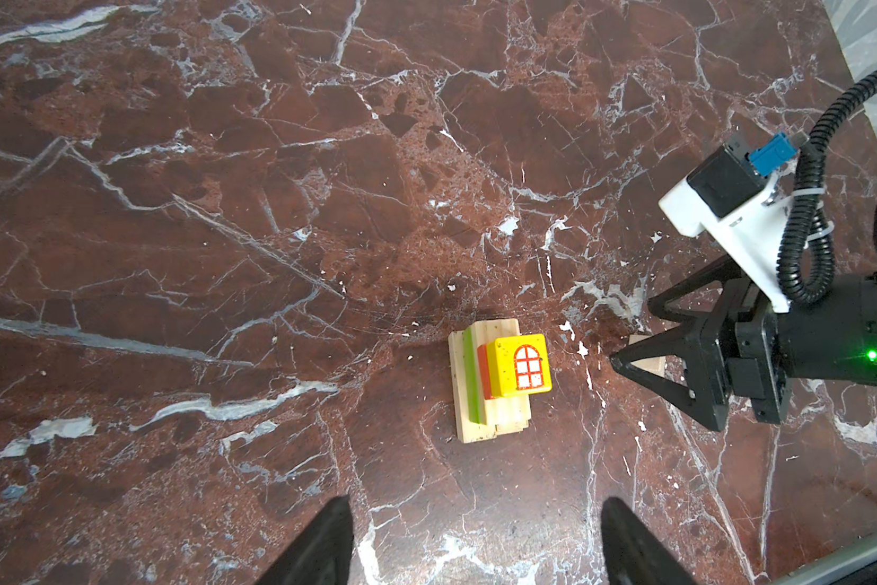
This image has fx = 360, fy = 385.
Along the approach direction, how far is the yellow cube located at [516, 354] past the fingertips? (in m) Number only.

0.100

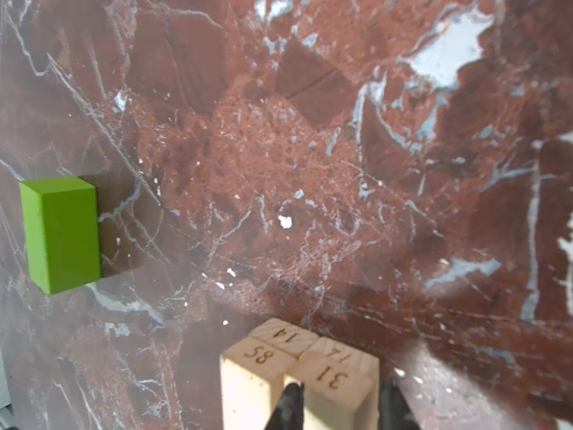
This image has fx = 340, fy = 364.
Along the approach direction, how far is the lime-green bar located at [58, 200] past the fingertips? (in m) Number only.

0.119

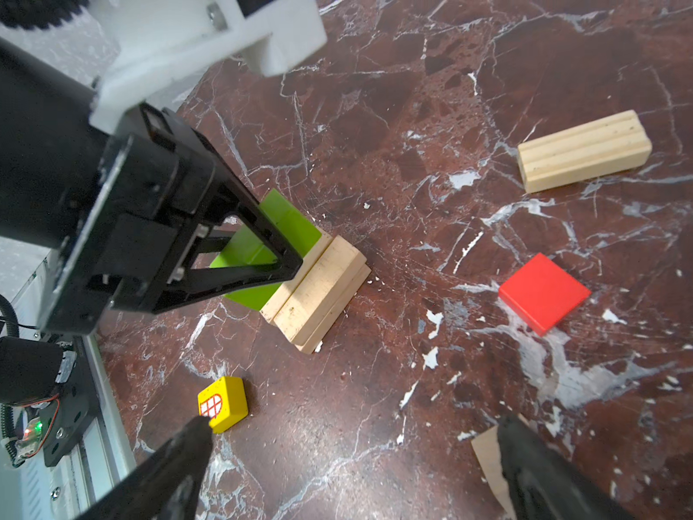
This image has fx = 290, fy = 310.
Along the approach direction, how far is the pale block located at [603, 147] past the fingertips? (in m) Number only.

0.117

